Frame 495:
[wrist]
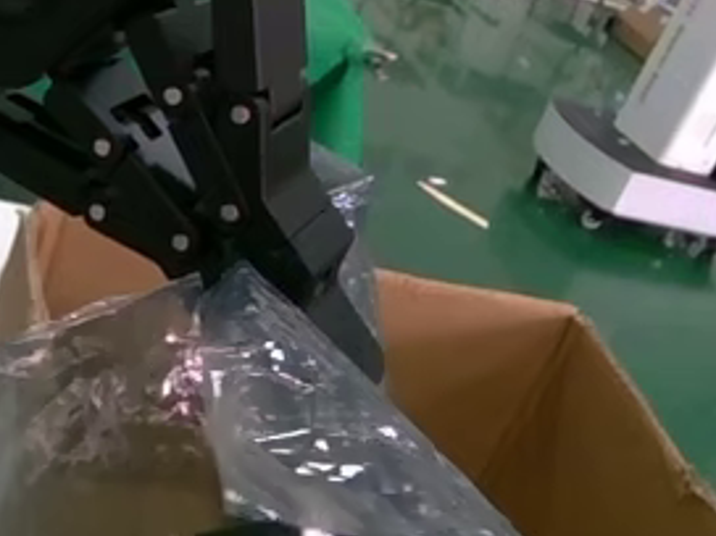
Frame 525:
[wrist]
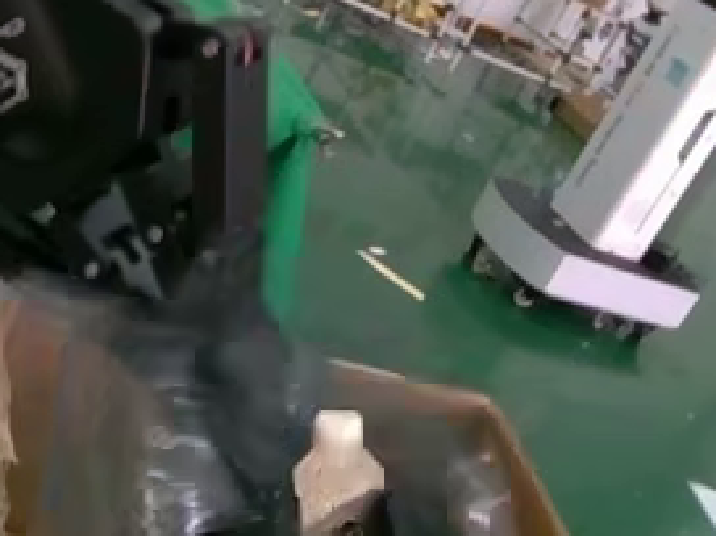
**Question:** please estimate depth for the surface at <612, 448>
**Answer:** 2.9 m

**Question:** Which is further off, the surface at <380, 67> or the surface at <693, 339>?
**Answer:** the surface at <380, 67>

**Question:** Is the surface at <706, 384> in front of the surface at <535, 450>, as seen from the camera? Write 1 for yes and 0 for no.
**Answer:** 0

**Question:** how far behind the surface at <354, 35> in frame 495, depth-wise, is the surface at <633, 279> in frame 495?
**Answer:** 1.6 m

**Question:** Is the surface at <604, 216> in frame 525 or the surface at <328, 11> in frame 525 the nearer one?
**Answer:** the surface at <604, 216> in frame 525

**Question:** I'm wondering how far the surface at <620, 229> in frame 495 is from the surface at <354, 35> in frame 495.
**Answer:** 2.1 m

